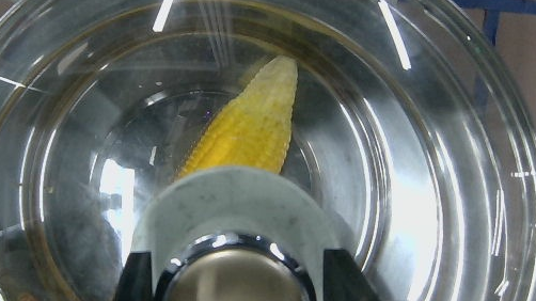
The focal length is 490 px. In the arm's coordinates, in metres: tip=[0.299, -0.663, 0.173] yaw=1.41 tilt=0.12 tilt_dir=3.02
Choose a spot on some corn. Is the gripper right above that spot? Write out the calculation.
Corn: pixel (248, 135)
Going straight down, the gripper lands at: (237, 279)
Error right in the image ≈ 0.011 m
Error up in the image ≈ 0.042 m
Image right, in the arm's axes = (cos(yaw), sin(yaw)) = (cos(1.41), sin(1.41)) = (0.160, 0.987)
Image up, in the arm's axes = (-sin(yaw), cos(yaw)) = (-0.987, 0.160)
Move = error right × image right + error up × image up = 0.011 × (0.160, 0.987) + 0.042 × (-0.987, 0.160) = (-0.040, 0.018) m
Goal = tip + move = (0.299, -0.663) + (-0.040, 0.018) = (0.259, -0.645) m
Distance to move = √((-0.040)² + 0.018²) = 0.044 m
Lined up (within 0.02 m)? 0.044 ≥ 0.02, so no
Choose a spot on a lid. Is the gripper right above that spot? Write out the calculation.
Lid: pixel (80, 107)
Going straight down, the gripper lands at: (237, 279)
Error right in the image ≈ -0.074 m
Error up in the image ≈ 0.057 m
Image right, in the arm's axes = (cos(yaw), sin(yaw)) = (cos(1.41), sin(1.41)) = (0.160, 0.987)
Image up, in the arm's axes = (-sin(yaw), cos(yaw)) = (-0.987, 0.160)
Move = error right × image right + error up × image up = -0.074 × (0.160, 0.987) + 0.057 × (-0.987, 0.160) = (-0.068, -0.064) m
Goal = tip + move = (0.299, -0.663) + (-0.068, -0.064) = (0.231, -0.727) m
Distance to move = √((-0.068)² + (-0.064)²) = 0.093 m
Lined up (within 0.02 m)? 0.093 ≥ 0.02, so no
